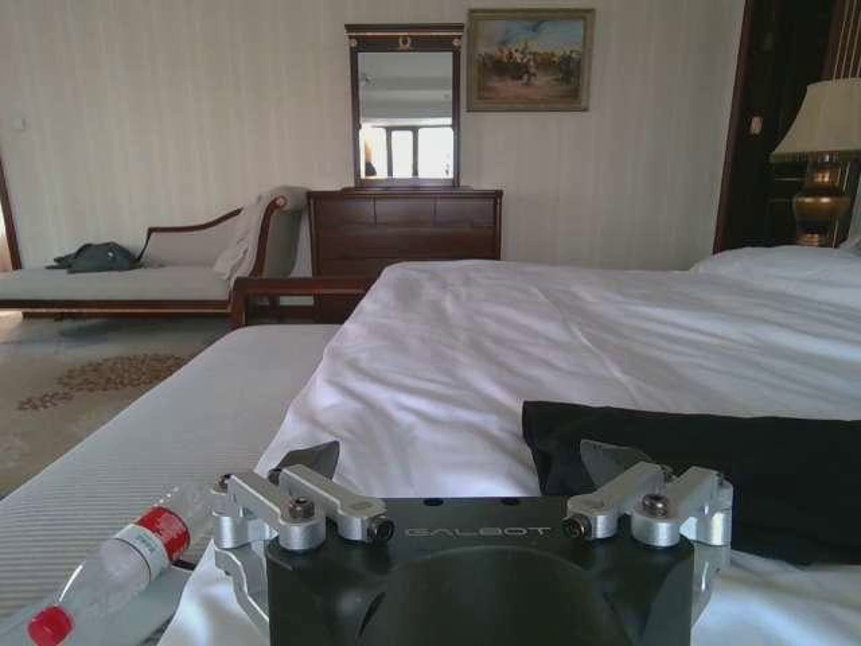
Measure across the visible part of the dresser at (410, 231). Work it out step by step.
Actual size ≈ 114.2 cm
Endpoints: (311, 231), (501, 231)
Size in pixels = 501 − 311 = 190 px
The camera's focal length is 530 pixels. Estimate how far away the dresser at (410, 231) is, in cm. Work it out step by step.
Distance from the camera = focal length × actual size ÷ size in pixels = 530 × 114.2 ÷ 190 = 318.6 cm
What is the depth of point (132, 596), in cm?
52.0
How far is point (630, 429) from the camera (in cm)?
47.4
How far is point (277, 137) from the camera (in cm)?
349.5
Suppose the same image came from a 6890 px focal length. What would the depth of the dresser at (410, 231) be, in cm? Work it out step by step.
Distance from the camera = focal length × actual size ÷ size in pixels = 6890 × 114.2 ÷ 190 = 4141.3 cm
